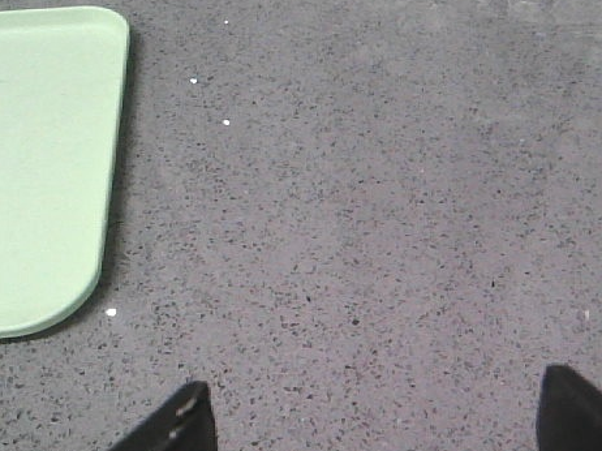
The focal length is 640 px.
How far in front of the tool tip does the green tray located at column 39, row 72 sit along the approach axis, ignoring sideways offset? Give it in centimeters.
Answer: 34.0 cm.
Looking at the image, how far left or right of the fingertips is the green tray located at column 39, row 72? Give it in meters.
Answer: Left 0.223 m.
